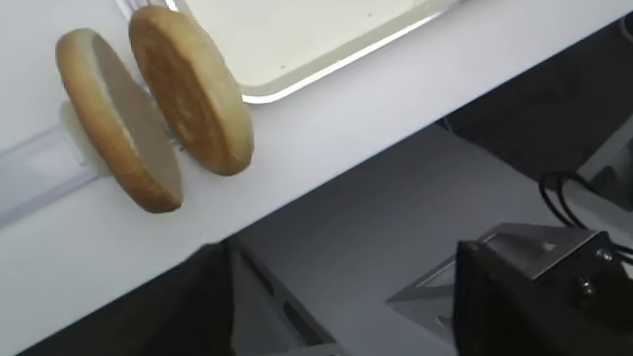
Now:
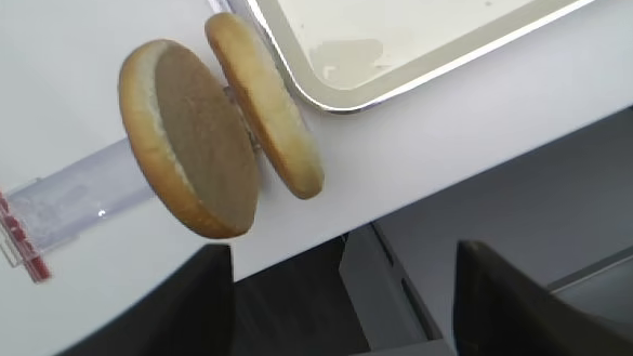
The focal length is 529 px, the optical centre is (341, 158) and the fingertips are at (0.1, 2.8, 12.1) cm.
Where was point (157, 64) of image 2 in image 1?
[93, 44]
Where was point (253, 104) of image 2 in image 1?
[195, 73]
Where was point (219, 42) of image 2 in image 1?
[156, 25]
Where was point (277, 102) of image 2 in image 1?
[220, 71]
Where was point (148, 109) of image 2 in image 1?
[94, 78]
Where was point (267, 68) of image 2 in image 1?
[209, 43]
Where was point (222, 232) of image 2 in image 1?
[161, 201]
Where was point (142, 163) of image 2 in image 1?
[90, 127]
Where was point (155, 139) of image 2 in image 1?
[103, 104]
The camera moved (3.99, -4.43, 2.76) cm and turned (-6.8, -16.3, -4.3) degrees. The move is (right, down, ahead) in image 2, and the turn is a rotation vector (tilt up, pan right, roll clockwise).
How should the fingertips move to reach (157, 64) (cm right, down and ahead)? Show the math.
Match in image 1: (93, 44)
Lens distortion: small
Corrected for the turn = (93, 44) rotated by (6.8, 16.3, 4.3) degrees = (265, -24)
Parallax in x = 265 − 157 = 108 px
Pixels from centre = 265 − 341 = -76 px
Depth = (focal length × move right − pixels from centre × move ahead) ÷ parallax = (529 × 3.99 − (-76) × 2.76) ÷ 108 = (2110.71 − (-209.76)) ÷ 108 = 2320.47 ÷ 108 = 21.5 cm
Right of the camera = (x − centre x) × depth ÷ focal length = (157 − 341) × 21.5 ÷ 529 = -7.5 cm
Down from the camera = (y − centre y) × depth ÷ focal length = (64 − 158) × 21.5 ÷ 529 = -3.8 cm
Offset = (right, down, depth) − fingertips = (-7.5, -3.8, 21.5) − (0.1, 2.8, 12.1) = (-7.6, -6.6, 9.4) cm
If I closed now, would that point be between the fingertips? no
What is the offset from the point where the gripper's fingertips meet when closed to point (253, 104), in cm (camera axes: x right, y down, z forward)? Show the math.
Match in image 1: (195, 73)
Lens distortion: small
Corrected for the turn = (195, 73) rotated by (6.8, 16.3, 4.3) degrees = (356, 6)
Parallax in x = 356 − 253 = 103 px
Pixels from centre = 356 − 341 = 15 px
Depth = (focal length × move right − pixels from centre × move ahead) ÷ parallax = (529 × 3.99 − 15 × 2.76) ÷ 103 = (2110.71 − 41.4) ÷ 103 = 2069.31 ÷ 103 = 20.1 cm
Right of the camera = (x − centre x) × depth ÷ focal length = (253 − 341) × 20.1 ÷ 529 = -3.3 cm
Down from the camera = (y − centre y) × depth ÷ focal length = (104 − 158) × 20.1 ÷ 529 = -2.1 cm
Offset = (right, down, depth) − fingertips = (-3.3, -2.1, 20.1) − (0.1, 2.8, 12.1) = (-3.4, -4.9, 8.0) cm
If I closed now, would that point be between the fingertips? no
